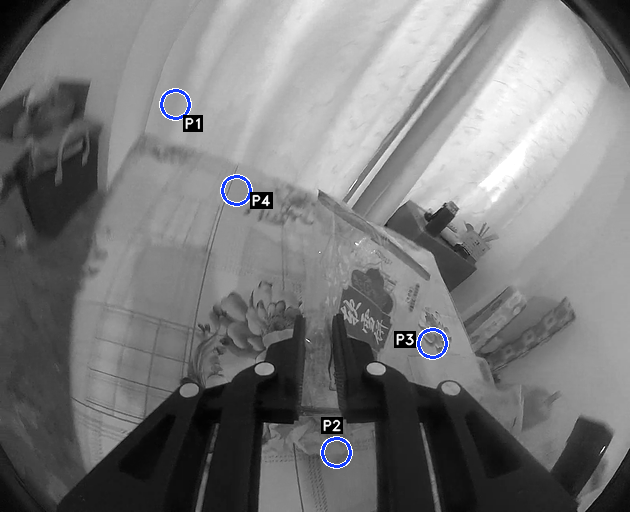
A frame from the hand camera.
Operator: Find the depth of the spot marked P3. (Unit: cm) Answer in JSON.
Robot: {"estimate_cm": 38.3}
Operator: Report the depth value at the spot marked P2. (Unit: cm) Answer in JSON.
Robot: {"estimate_cm": 18.2}
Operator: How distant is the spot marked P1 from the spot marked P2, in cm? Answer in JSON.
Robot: {"estimate_cm": 123.2}
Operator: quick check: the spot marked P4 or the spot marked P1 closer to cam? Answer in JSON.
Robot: {"estimate": "spot marked P4"}
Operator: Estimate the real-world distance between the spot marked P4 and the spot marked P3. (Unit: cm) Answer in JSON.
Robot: {"estimate_cm": 43.6}
